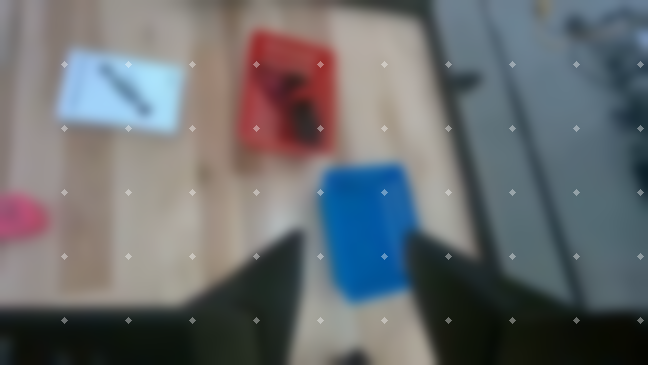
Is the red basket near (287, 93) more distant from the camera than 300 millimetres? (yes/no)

yes

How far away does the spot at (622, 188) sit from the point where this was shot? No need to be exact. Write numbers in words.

two thousand fifty-four millimetres

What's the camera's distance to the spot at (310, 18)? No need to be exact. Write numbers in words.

five hundred twenty millimetres

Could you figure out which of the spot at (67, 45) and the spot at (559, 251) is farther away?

the spot at (559, 251)

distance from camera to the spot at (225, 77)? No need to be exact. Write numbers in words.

four hundred forty-two millimetres

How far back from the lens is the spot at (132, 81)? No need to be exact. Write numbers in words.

three hundred eighty-four millimetres

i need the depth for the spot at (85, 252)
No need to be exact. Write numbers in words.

three hundred thirty-seven millimetres

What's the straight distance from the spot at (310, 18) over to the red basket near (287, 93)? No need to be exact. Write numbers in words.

one hundred sixty-six millimetres

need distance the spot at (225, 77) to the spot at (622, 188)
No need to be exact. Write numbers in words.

two thousand five hundred eighty-four millimetres

